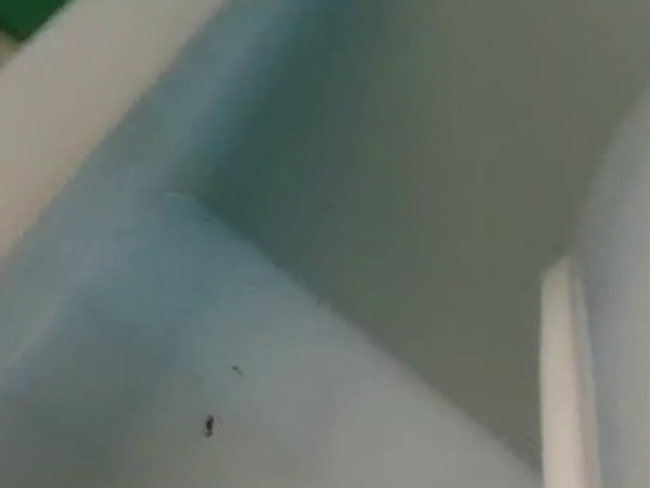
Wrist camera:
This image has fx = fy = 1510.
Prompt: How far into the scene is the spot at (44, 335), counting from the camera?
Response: 37.4 cm.

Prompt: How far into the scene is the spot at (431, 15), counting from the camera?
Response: 35.8 cm.

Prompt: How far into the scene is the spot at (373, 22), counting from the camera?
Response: 36.5 cm.

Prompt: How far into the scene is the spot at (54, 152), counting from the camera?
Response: 21.7 cm.

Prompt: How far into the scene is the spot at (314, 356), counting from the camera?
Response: 42.0 cm.

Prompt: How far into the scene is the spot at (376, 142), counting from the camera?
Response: 38.2 cm.

